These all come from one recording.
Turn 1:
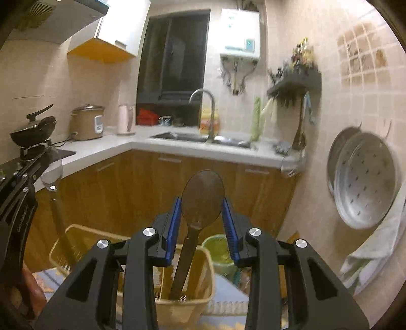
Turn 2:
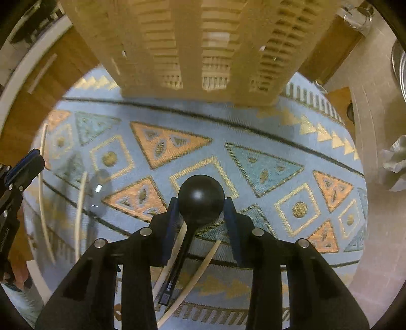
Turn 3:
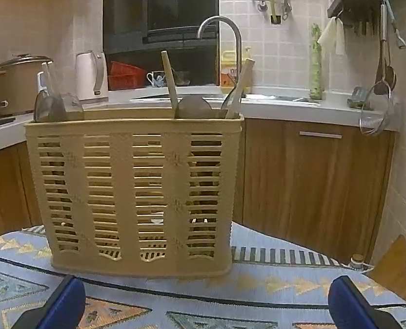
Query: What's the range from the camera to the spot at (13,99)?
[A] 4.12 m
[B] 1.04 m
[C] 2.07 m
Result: [B]
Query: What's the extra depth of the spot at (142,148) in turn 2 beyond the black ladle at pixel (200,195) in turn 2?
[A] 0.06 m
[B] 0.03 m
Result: [B]
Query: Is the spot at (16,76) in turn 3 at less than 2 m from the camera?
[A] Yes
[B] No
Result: [A]
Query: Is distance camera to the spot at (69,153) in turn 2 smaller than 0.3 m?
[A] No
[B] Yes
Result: [B]
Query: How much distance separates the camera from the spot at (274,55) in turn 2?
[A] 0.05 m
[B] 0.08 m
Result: [B]
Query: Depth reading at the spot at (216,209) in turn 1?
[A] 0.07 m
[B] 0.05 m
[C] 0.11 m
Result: [C]
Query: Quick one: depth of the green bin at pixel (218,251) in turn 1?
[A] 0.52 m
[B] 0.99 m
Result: [B]
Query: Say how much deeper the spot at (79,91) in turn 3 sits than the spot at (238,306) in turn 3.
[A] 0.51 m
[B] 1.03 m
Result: [B]
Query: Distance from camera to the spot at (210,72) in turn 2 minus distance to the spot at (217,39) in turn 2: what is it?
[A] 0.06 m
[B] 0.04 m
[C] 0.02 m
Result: [B]
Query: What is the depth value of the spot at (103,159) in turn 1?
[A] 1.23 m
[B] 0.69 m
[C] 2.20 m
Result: [B]
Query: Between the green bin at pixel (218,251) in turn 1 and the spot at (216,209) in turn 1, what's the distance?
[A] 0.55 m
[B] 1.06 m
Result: [B]
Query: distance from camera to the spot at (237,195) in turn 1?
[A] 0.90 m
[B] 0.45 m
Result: [A]
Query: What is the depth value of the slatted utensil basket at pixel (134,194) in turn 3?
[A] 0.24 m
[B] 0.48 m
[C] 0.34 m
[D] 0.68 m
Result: [A]
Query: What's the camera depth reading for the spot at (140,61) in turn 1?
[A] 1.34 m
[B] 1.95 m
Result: [A]
